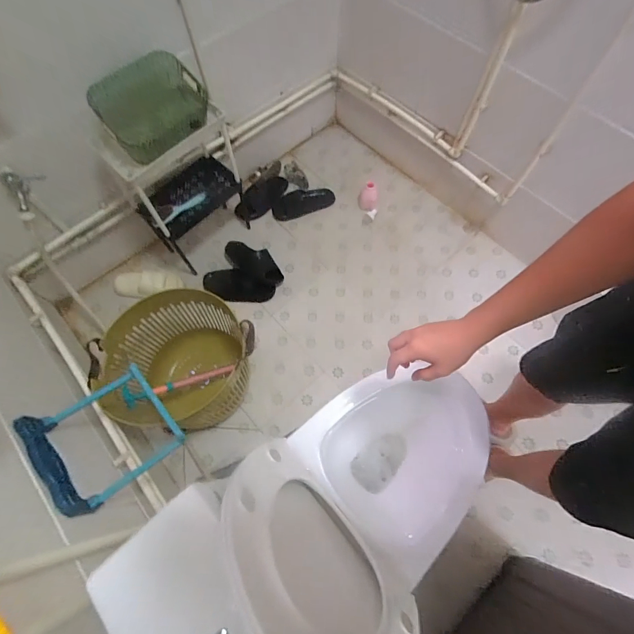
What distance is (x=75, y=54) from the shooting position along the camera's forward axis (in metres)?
0.976

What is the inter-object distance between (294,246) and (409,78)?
0.755 meters

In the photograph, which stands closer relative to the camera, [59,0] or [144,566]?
[144,566]

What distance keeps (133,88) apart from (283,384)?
1016mm

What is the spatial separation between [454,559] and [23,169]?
5.176ft

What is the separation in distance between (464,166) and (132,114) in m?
1.106

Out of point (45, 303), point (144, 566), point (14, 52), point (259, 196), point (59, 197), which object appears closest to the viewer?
point (144, 566)

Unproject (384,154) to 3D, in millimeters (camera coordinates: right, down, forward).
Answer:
(306, -738, 1620)

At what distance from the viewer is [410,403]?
979 mm

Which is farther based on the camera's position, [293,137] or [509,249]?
[293,137]

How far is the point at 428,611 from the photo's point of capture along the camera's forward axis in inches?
35.79

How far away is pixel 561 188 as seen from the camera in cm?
112.6

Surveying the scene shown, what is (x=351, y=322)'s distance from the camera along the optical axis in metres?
1.327

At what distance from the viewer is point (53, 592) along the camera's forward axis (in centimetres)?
46.8

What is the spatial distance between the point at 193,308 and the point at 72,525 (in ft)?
2.101

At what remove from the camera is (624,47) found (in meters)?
0.790

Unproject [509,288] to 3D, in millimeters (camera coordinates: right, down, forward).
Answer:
(258, -38, 479)

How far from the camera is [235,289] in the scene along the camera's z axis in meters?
1.400

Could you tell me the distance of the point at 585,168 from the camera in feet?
3.436

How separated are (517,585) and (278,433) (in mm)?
740

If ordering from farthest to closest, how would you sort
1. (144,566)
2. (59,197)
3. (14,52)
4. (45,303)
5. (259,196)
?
(259,196) > (45,303) > (59,197) > (14,52) > (144,566)

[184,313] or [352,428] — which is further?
[184,313]

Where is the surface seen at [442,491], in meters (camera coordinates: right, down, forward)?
(0.316, 0.439, 0.895)
